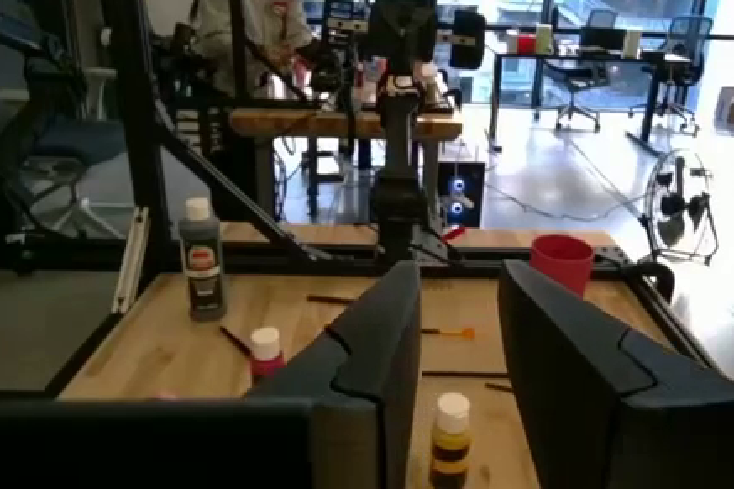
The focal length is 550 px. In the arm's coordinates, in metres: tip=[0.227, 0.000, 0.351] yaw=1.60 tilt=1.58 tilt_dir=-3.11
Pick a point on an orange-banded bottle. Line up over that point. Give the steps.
Orange-banded bottle: pixel (449, 454)
Spot straight below the gripper: below the picture
Offset right in the picture ≈ 0.018 m
Offset up in the picture ≈ 0.263 m
Picture right, in the arm's axes = (cos(yaw), sin(yaw)) = (cos(1.60), sin(1.60)) = (-0.029, 1.000)
Picture up, in the arm's axes = (-sin(yaw), cos(yaw)) = (-1.000, -0.029)
Move = offset right · picture right + offset up · picture up = 0.018 · (-0.029, 1.000) + 0.263 · (-1.000, -0.029) = (-0.264, 0.010) m
Goal = tip + move = (0.227, 0.000) + (-0.264, 0.010) = (-0.037, 0.010) m
Length of the move = √((-0.264)² + 0.010²) = 0.264 m
Lined up to begin with (within 0.02 m)? 0.264 ≥ 0.02, so no
